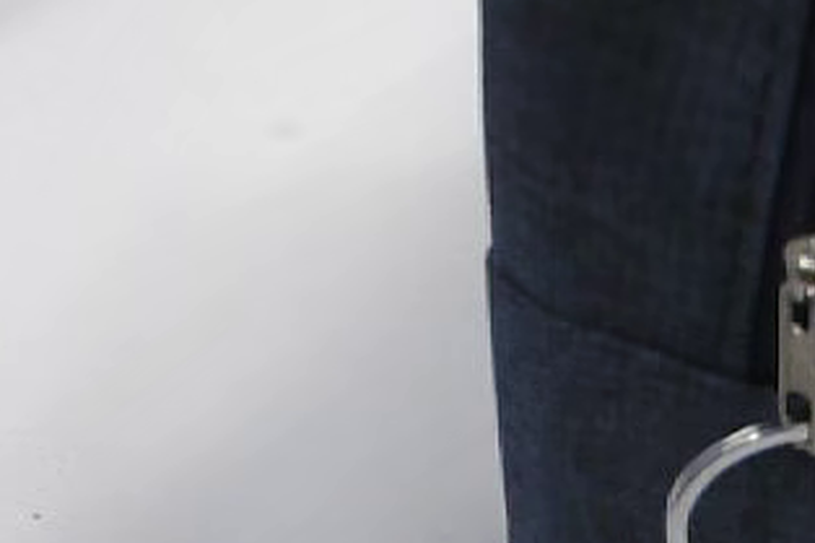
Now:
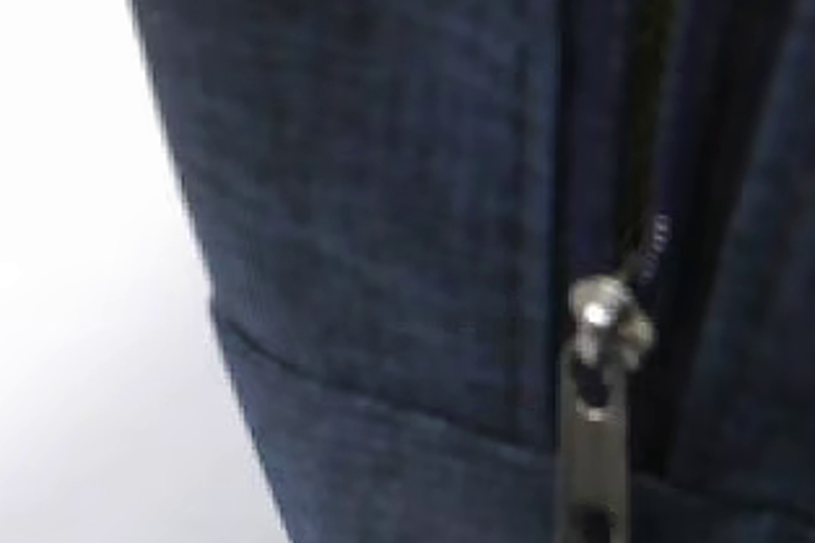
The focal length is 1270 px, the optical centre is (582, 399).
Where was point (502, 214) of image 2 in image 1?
[735, 190]
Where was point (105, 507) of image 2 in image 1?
[324, 480]
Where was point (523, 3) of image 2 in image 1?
[770, 37]
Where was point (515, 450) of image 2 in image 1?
[722, 380]
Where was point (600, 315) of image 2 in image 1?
[808, 263]
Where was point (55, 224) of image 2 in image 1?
[272, 252]
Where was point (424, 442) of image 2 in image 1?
[649, 376]
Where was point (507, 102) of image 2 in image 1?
[750, 107]
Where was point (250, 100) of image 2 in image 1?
[558, 108]
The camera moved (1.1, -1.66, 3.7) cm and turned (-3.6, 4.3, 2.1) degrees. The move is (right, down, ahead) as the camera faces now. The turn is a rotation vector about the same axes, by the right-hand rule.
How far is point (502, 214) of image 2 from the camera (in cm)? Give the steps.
Same point in image 1: (735, 190)
Lens distortion: small
Corrected for the turn = (735, 190) rotated by (3.6, -4.3, -2.1) degrees = (631, 105)
Parallax in x = 631 − 502 = 129 px
Pixels from centre = 631 − 582 = 49 px
Depth = (focal length × move right − pixels from centre × move ahead) / parallax = (1270 × 1.1 − 49 × 3.7) / 129 = (1397 − 181.3) / 129 = 1215.7 / 129 = 9.4 cm
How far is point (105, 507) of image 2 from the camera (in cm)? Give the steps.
Same point in image 1: (324, 480)
Lens distortion: small
Corrected for the turn = (324, 480) rotated by (3.6, -4.3, -2.1) degrees = (225, 412)
Parallax in x = 225 − 105 = 120 px
Pixels from centre = 225 − 582 = -357 px
Depth = (focal length × move right − pixels from centre × move ahead) / parallax = (1270 × 1.1 − (-357) × 3.7) / 120 = (1397 − (-1320.9)) / 120 = 2717.9 / 120 = 22.6 cm
